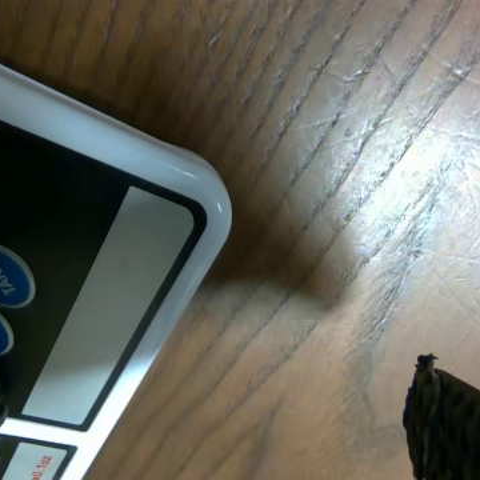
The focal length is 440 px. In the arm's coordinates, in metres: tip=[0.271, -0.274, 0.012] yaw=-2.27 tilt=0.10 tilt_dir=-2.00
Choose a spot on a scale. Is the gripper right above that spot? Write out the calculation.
Scale: pixel (4, 231)
Where the gripper would land: (195, 329)
Gap right in the picture ≈ -0.036 m
Gap up in the picture ≈ 0.039 m
Picture right, in the arm's axes = (cos(yaw), sin(yaw)) = (cos(-2.27), sin(-2.27)) = (-0.644, -0.765)
Picture up, in the arm's axes = (-sin(yaw), cos(yaw)) = (0.765, -0.644)
Move = gap right × picture right + gap up × picture up = -0.036 × (-0.644, -0.765) + 0.039 × (0.765, -0.644) = (0.053, 0.002) m
Goal = tip + move = (0.271, -0.274) + (0.053, 0.002) = (0.324, -0.272) m
Distance to move = √(0.053² + 0.002²) = 0.053 m
Lined up (within 0.02 m)? 0.053 ≥ 0.02, so no
